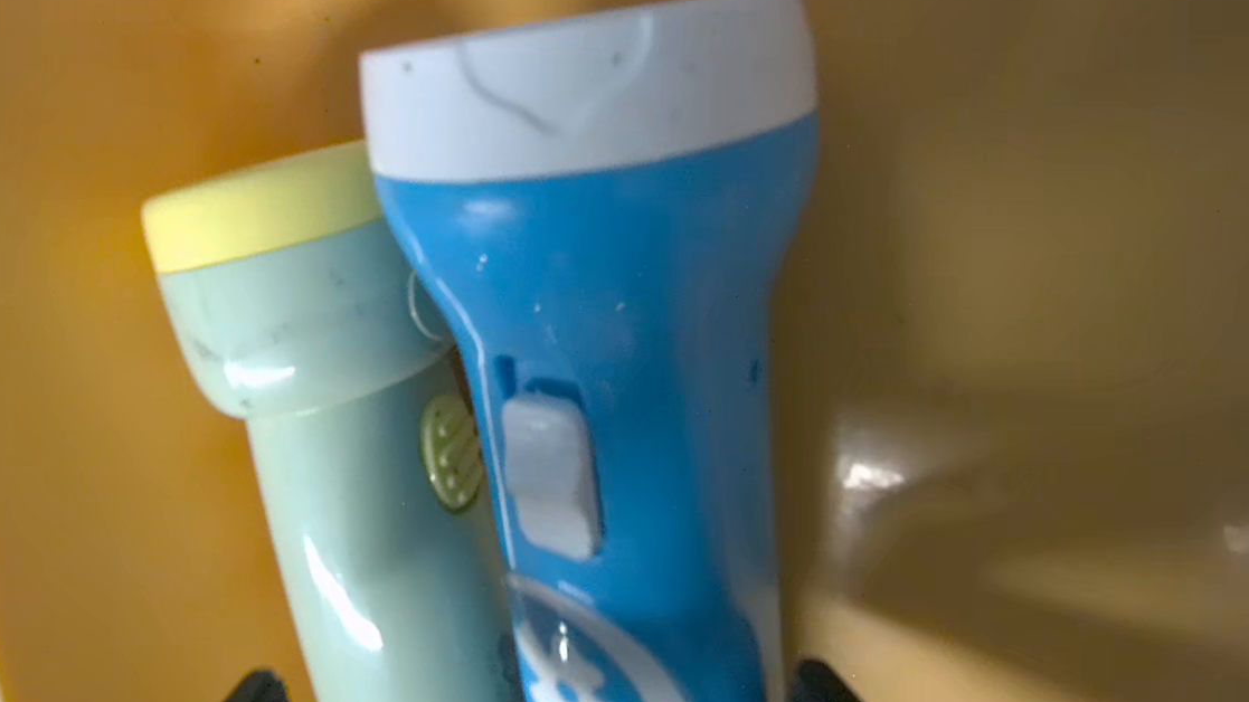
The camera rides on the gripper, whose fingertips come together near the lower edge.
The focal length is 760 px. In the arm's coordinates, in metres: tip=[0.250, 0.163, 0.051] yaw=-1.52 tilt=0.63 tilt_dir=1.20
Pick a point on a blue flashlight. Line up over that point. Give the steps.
Blue flashlight: pixel (607, 385)
Spot straight below the gripper: (524, 692)
Offset right in the picture: about 0.012 m
Offset up in the picture: about 0.042 m
Picture right, in the arm's axes = (cos(yaw), sin(yaw)) = (cos(-1.52), sin(-1.52)) = (0.051, -0.999)
Picture up, in the arm's axes = (-sin(yaw), cos(yaw)) = (0.999, 0.051)
Move = offset right * picture right + offset up * picture up = 0.012 * (0.051, -0.999) + 0.042 * (0.999, 0.051) = (0.043, -0.010) m
Target = tip + move = (0.250, 0.163) + (0.043, -0.010) = (0.293, 0.153) m
Distance to move = sqrt(0.043^2 + (-0.010)^2) = 0.044 m
Lined up already (within 0.02 m)? 0.044 >= 0.02, so no
